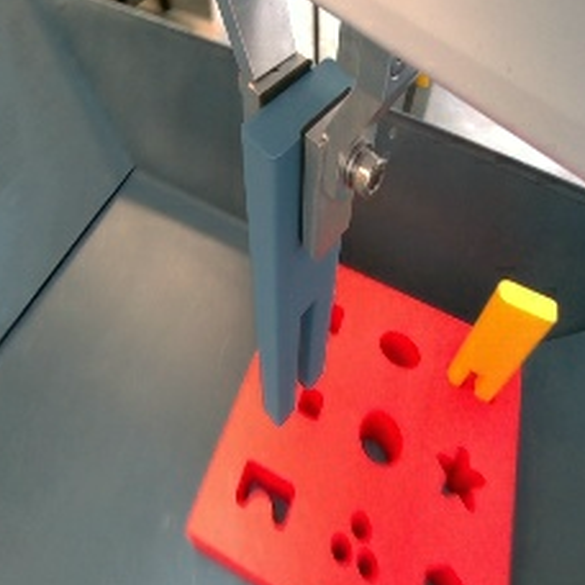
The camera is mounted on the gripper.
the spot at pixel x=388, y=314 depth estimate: 392 mm
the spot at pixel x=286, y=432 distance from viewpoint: 336 mm
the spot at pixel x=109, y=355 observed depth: 411 mm
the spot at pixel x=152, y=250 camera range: 473 mm
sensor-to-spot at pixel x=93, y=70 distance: 471 mm
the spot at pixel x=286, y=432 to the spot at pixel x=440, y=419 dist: 133 mm
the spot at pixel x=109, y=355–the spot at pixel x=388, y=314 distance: 287 mm
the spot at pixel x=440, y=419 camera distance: 348 mm
